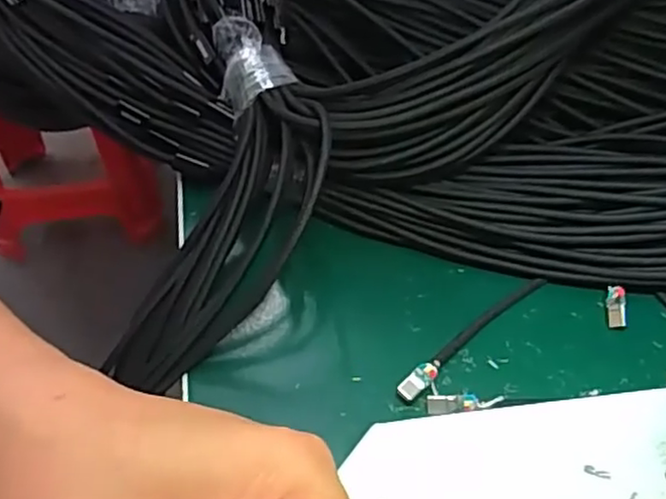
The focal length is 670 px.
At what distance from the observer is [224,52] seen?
33.4 cm

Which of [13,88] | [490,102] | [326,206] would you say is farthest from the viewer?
[13,88]

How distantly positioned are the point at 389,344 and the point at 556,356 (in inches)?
2.91

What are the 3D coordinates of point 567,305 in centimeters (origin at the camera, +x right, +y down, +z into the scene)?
(11.1, 2.6, 31.8)

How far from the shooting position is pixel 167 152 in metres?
0.357

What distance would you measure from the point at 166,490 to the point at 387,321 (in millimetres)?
173

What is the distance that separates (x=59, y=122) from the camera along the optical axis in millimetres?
444

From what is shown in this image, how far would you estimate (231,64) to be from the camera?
334 mm

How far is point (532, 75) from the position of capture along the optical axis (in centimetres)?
30.1

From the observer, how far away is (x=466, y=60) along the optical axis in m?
0.288

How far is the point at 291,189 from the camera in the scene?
13.60 inches

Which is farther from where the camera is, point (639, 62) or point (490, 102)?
point (639, 62)

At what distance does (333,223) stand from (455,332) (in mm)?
88

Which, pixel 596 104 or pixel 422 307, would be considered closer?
pixel 422 307

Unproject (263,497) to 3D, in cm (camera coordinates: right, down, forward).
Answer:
(-1.5, 5.5, 14.9)

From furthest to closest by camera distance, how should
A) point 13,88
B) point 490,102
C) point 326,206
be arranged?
point 13,88
point 326,206
point 490,102

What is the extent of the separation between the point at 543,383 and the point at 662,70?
0.176 metres

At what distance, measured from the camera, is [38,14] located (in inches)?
14.17

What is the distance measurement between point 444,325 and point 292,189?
105 millimetres

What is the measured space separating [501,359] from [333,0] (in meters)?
0.220

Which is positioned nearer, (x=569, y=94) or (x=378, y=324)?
(x=378, y=324)

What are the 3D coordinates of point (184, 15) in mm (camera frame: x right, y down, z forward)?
(-80, -125, 359)

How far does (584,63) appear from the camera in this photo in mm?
352
